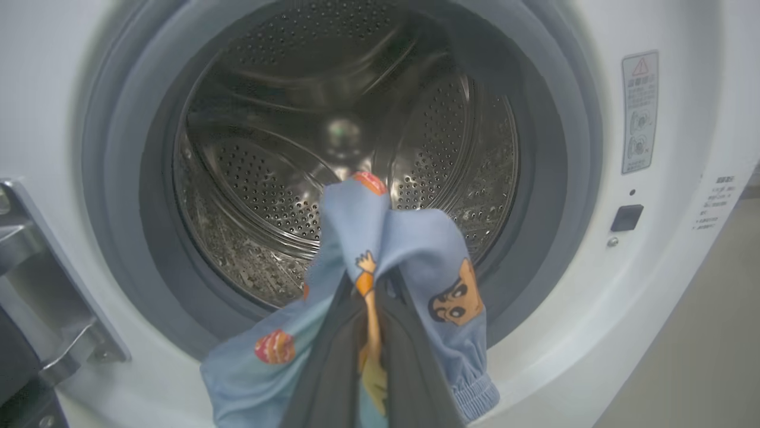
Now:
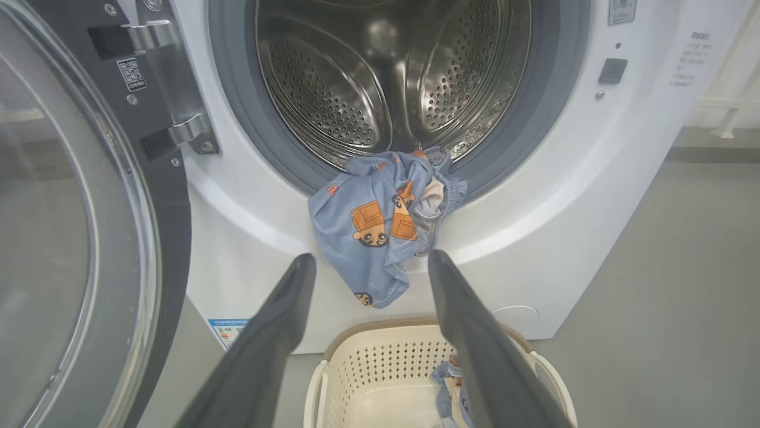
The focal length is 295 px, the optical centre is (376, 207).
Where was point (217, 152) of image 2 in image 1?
[122, 359]
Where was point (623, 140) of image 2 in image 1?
[640, 287]
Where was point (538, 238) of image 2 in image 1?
[548, 389]
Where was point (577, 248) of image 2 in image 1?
[591, 389]
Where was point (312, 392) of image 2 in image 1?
out of view
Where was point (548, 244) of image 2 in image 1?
[560, 392]
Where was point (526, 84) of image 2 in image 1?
[524, 228]
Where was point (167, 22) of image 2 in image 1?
[21, 228]
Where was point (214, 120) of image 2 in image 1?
[112, 323]
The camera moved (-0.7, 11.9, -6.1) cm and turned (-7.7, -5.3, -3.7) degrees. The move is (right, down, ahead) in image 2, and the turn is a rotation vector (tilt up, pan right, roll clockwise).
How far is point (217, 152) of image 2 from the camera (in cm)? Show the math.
Same point in image 1: (122, 359)
Lens distortion: too large to triangulate
Depth ≈ 28.3 cm
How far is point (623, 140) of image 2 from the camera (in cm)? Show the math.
Same point in image 1: (640, 287)
Lens distortion: too large to triangulate
Depth ≈ 28.7 cm
